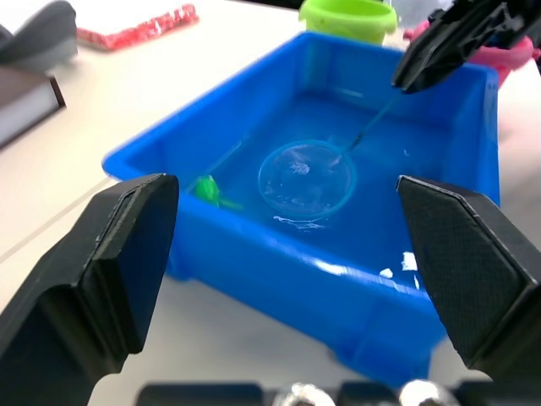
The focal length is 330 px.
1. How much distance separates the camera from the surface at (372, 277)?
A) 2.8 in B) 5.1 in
B) 5.1 in
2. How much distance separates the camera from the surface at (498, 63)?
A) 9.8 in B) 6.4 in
A) 9.8 in
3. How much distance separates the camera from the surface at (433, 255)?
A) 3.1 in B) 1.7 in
A) 3.1 in
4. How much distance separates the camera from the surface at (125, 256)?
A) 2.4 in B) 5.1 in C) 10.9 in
A) 2.4 in
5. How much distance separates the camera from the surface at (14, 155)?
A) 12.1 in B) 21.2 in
A) 12.1 in
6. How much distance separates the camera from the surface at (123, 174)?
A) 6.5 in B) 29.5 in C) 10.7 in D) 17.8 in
A) 6.5 in
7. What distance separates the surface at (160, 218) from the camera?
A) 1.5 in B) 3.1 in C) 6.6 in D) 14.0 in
B) 3.1 in
